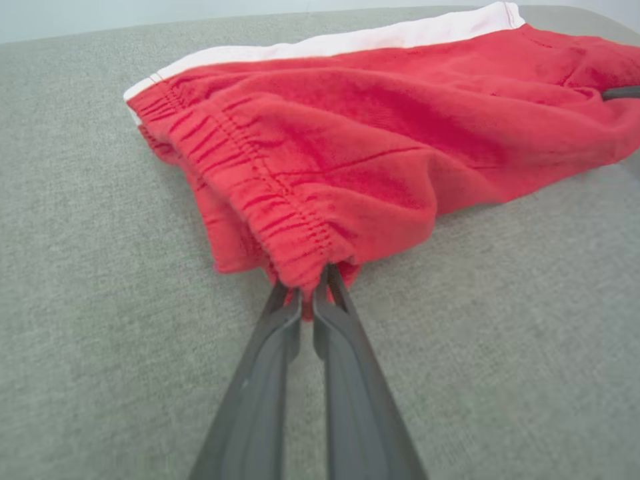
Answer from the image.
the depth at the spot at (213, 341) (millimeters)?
Around 110mm.
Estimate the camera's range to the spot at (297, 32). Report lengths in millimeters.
Around 256mm.
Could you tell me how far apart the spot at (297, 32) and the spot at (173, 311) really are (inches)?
Around 9.6in.
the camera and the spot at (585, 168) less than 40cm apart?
Yes.
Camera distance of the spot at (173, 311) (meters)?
Around 0.113m.
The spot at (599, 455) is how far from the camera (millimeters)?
Around 118mm.
